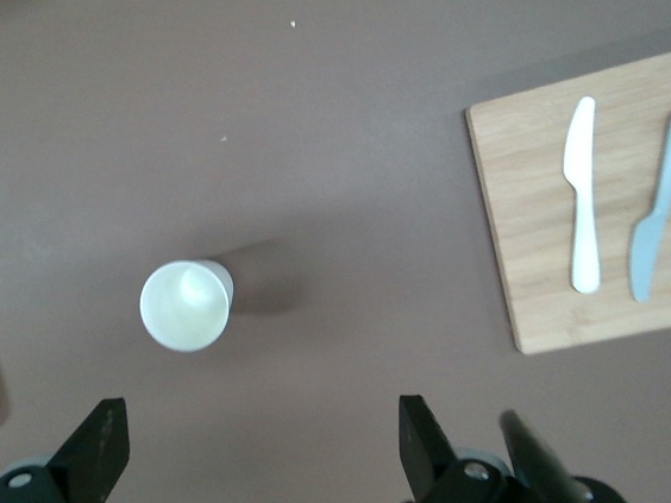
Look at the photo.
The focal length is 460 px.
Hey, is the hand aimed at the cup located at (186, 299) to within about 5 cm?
nope
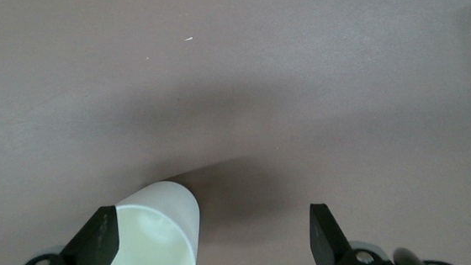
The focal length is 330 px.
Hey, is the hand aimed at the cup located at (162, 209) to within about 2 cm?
nope
